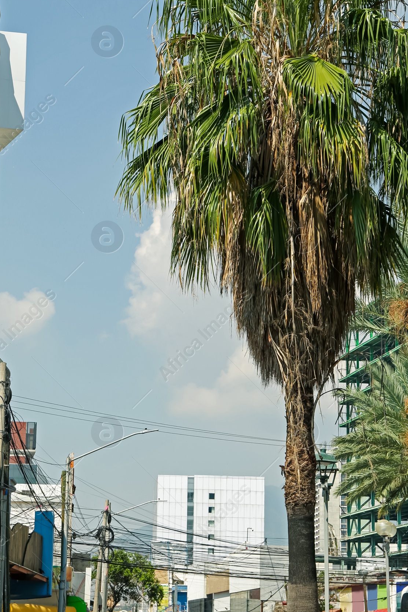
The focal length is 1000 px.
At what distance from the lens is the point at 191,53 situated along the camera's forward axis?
15.4 metres

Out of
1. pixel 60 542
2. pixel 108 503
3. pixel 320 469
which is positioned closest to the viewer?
pixel 320 469

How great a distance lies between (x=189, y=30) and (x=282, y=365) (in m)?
5.45

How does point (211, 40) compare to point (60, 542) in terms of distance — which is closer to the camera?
point (211, 40)

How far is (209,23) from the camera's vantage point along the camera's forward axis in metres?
15.4

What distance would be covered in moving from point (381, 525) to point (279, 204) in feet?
49.1

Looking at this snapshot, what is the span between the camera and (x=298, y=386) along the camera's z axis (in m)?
15.0

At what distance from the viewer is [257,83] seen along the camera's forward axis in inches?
575

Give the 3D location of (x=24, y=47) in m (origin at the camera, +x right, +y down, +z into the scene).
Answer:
(-12.75, -18.38, 71.82)

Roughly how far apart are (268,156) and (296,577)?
247 inches

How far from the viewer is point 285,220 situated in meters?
14.8

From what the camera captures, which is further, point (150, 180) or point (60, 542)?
point (60, 542)

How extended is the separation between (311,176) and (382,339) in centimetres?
3925

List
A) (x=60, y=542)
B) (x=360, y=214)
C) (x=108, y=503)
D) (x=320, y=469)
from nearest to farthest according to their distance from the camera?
(x=360, y=214) → (x=320, y=469) → (x=108, y=503) → (x=60, y=542)

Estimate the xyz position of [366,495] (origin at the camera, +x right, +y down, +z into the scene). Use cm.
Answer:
(698, 814, 4290)

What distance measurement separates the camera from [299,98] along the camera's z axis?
562 inches

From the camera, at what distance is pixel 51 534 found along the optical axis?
146ft

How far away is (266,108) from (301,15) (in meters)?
1.43

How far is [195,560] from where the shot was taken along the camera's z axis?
68.5 meters

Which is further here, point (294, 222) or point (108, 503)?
point (108, 503)

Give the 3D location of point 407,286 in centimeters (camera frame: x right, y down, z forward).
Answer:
(464, -45, 2294)

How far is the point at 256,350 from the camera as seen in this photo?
606 inches

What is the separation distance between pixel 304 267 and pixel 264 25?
11.8 ft
